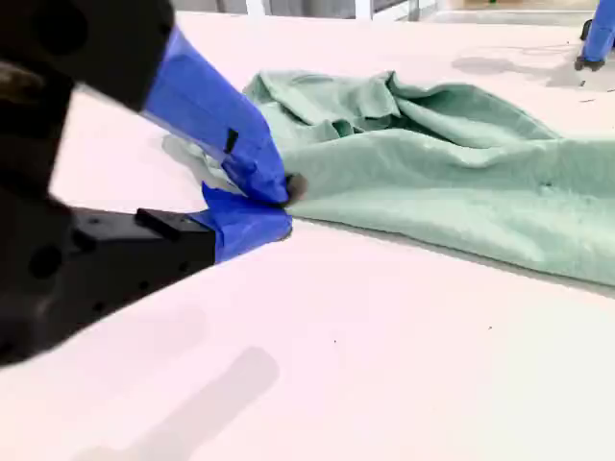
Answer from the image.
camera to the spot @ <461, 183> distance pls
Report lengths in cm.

I'd say 9.2 cm.

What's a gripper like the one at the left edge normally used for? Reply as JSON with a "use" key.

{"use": "grasping and holding objects"}

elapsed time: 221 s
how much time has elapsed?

221 seconds have elapsed.

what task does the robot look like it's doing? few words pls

handling or folding a cloth

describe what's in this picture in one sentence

A black gripper with blue-covered fingertips is at the edge of a pale green piece of fabric lying partly crumpled on a white surface, with another blue tip visible at the upper right.

